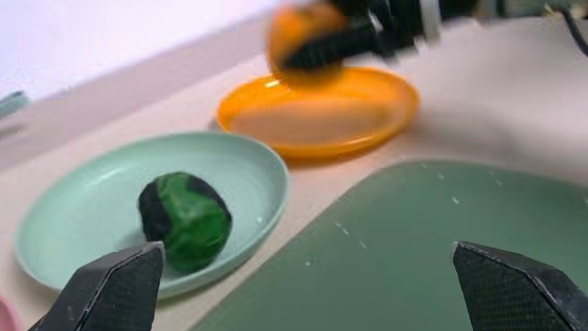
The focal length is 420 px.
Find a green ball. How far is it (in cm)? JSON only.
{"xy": [184, 215], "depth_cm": 24.1}
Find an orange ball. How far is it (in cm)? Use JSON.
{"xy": [295, 25], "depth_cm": 29.9}
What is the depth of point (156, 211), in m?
0.24
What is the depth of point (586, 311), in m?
0.07
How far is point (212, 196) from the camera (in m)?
0.25
